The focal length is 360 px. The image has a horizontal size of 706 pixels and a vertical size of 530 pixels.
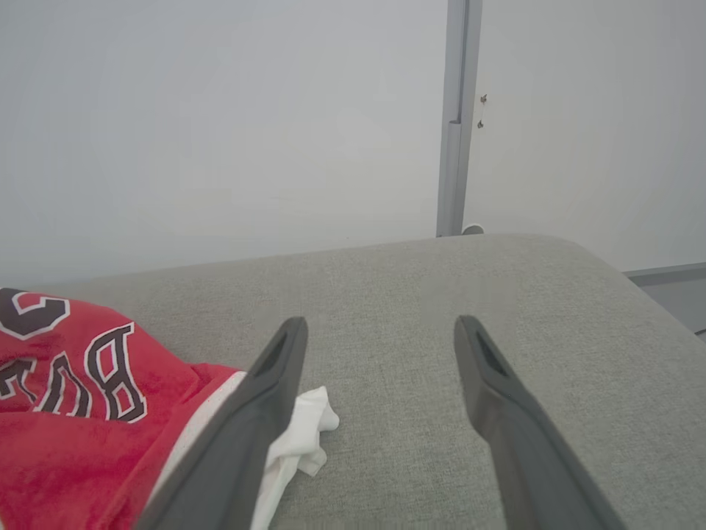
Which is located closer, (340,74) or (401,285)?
(401,285)

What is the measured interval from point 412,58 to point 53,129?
471 mm

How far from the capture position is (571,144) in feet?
1.99

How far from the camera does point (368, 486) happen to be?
20.1 cm

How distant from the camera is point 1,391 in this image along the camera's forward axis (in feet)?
0.73

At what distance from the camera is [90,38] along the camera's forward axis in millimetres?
422

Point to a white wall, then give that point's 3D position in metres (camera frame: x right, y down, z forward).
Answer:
(160,132), at (-0.253, -0.174, 0.485)

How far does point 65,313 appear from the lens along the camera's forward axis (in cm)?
22.8

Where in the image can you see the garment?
(12, 411)

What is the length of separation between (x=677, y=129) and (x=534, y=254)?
49.7 cm

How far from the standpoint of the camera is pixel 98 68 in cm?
43.8

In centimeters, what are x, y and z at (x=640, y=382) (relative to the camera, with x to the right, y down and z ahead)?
(20.7, 8.4, 24.7)

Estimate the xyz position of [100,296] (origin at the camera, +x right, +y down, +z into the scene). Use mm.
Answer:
(-257, 32, 379)

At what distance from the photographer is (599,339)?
0.938 feet

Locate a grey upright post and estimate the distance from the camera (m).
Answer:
(457, 118), 0.545 m

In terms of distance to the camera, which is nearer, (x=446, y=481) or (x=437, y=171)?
(x=446, y=481)

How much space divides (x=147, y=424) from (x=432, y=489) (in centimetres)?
16.8

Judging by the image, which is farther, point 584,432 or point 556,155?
point 556,155

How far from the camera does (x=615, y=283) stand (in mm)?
358

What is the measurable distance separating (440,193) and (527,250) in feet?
0.74
